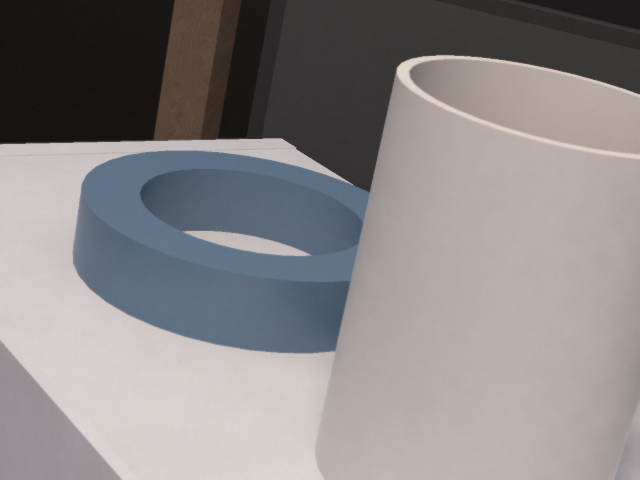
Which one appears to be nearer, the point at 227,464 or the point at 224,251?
the point at 227,464

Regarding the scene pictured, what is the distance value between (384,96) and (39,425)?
411mm

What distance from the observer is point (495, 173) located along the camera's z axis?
28.5 centimetres

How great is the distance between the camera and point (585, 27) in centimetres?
69.0

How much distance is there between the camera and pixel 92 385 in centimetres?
35.9

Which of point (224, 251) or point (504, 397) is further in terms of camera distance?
point (224, 251)

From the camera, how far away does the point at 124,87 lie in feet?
10.966

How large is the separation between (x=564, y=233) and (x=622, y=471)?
113mm

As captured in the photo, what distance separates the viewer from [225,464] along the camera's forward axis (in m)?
0.335

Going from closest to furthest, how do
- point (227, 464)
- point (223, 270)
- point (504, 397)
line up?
1. point (504, 397)
2. point (227, 464)
3. point (223, 270)

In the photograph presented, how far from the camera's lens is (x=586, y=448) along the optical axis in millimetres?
312

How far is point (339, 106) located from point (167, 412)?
408mm

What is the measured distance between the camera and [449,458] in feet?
1.010

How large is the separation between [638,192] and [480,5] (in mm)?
432

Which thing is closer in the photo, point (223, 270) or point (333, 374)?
point (333, 374)

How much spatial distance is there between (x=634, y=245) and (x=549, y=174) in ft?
0.089

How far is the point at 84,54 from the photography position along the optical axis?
10.898ft

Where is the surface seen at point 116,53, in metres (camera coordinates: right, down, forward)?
(-0.509, -0.467, 3.314)

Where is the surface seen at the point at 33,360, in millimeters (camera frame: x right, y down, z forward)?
(-79, 33, 366)

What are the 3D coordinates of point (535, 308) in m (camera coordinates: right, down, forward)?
(0.048, 0.015, 0.293)

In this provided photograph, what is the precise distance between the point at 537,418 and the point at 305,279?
11.0cm

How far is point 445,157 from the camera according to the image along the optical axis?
11.48 inches

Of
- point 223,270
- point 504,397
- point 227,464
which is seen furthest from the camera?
point 223,270
